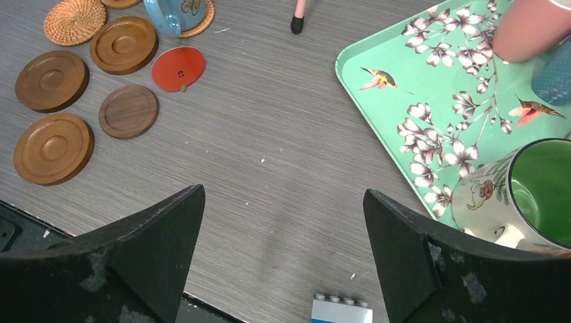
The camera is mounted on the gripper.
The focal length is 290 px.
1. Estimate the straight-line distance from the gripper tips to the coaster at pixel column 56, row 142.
Approx. 17.0 inches
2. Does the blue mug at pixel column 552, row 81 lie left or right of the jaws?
Right
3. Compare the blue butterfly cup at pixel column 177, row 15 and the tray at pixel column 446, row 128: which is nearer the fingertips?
The tray
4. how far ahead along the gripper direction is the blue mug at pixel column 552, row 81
Approx. 9.4 inches
